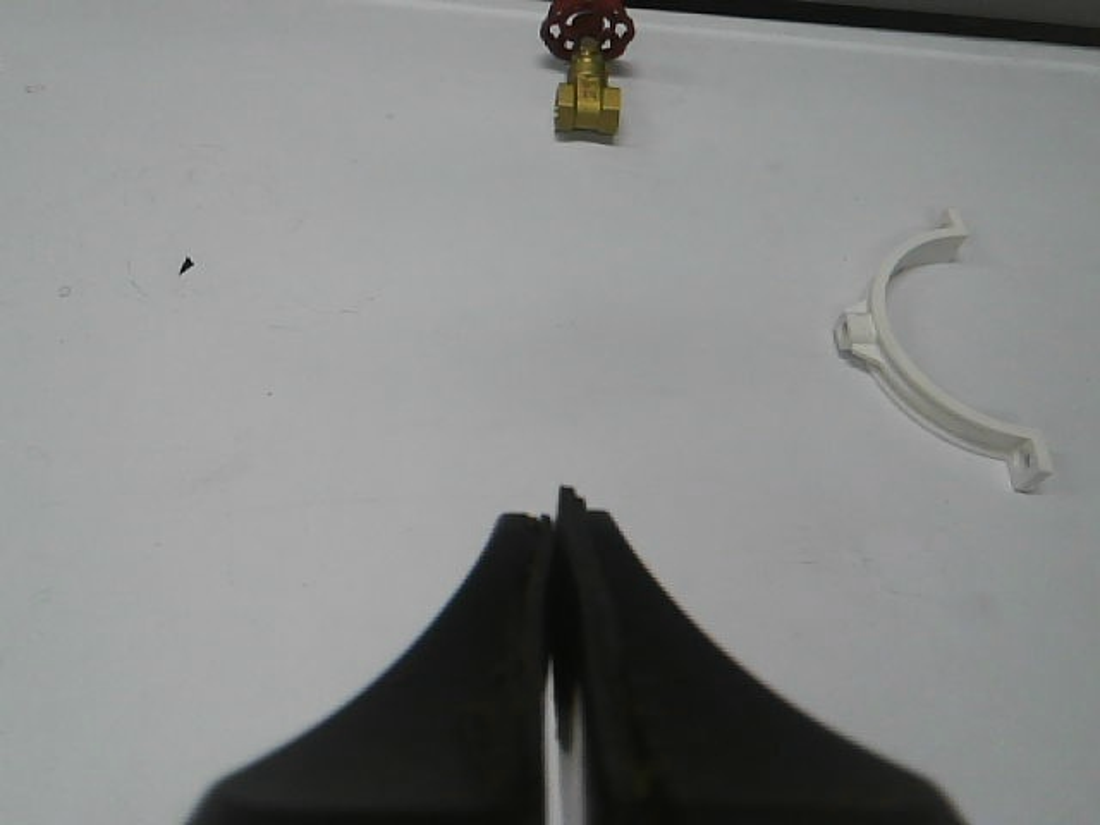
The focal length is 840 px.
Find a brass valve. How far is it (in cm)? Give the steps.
Location: (590, 103)
Endpoints: (562, 84), (617, 87)
Apparent span = √((617 - 562)² + (87 - 84)²) = 55 px
Physical span ≈ 2.9 cm
Distance from the camera = focal length × physical span / apparent span = 840 × 2.9 / 55 = 44.3 cm
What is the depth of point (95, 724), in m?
0.281
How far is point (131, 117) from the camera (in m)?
0.437
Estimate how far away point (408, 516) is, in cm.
33.2
